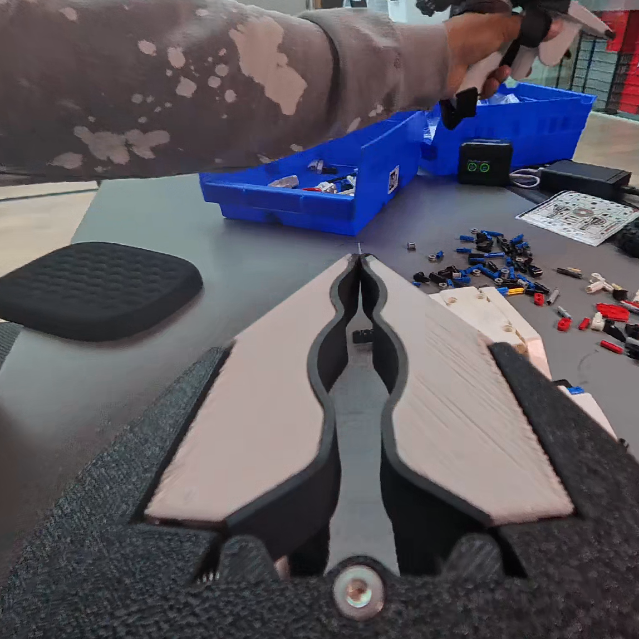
Pixel (481, 448) to the speckled sleeve at (119, 70), how far? Answer: 35.3 centimetres
Depth estimate for pixel (491, 200), please. Answer: 59.1 centimetres
How do pixel (451, 103) and the speckled sleeve at (119, 70) compare, which is closer to the camera? Answer: the speckled sleeve at (119, 70)
Would you say pixel (471, 593) lies more than 2 centimetres from where the camera is? (yes/no) Answer: yes
Which is the far one, pixel (481, 448) or pixel (190, 122)? Answer: pixel (190, 122)
Looking at this photo, what's the depth of pixel (1, 159)? Answer: 32.7 centimetres
Distance of pixel (42, 244) from the lens? Answer: 236.8 centimetres
